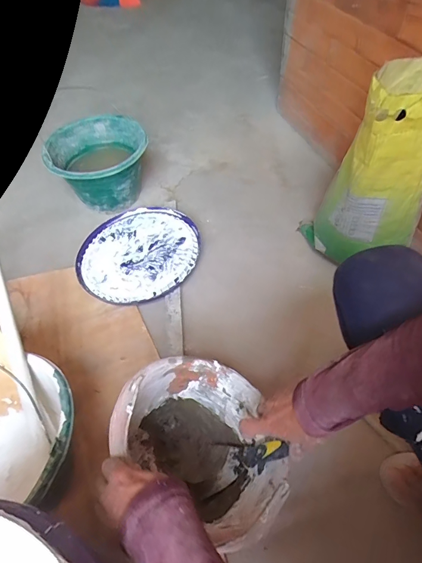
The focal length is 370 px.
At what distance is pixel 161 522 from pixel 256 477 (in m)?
0.246

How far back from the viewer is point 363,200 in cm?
65.2

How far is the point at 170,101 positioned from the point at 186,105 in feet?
0.195

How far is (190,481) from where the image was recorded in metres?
0.581

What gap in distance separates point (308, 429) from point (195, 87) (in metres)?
1.160

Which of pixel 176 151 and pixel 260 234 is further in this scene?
pixel 176 151

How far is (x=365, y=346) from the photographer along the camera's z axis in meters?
0.397

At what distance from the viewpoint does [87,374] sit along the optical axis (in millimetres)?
731

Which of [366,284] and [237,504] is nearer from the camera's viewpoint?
[366,284]

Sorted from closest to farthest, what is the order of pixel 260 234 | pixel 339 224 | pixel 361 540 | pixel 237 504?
pixel 237 504 → pixel 361 540 → pixel 339 224 → pixel 260 234

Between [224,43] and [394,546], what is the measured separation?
130.9 centimetres

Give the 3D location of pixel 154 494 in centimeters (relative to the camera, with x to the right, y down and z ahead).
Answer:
(-5.3, 19.9, 34.4)

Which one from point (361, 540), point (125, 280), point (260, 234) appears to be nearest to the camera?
point (361, 540)

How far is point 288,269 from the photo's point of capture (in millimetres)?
848

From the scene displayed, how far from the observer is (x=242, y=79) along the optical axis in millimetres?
1153

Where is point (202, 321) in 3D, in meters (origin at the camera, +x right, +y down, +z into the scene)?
(-0.018, 0.085, 0.787)

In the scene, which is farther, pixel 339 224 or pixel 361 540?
pixel 339 224

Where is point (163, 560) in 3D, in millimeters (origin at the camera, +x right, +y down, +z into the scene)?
(-40, 230, 305)

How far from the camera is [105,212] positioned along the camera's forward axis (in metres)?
0.964

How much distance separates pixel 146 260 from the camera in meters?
0.839

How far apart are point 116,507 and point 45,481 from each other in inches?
6.78

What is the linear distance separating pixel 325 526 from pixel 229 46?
1.259m

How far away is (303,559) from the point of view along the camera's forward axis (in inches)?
22.48
